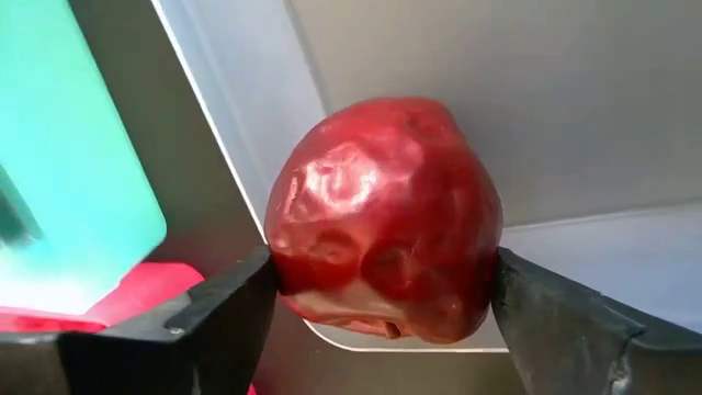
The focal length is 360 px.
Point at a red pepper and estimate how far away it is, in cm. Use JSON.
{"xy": [384, 214], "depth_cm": 8.3}
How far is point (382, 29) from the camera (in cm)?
13.6
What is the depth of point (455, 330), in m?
0.092
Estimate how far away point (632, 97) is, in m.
0.113
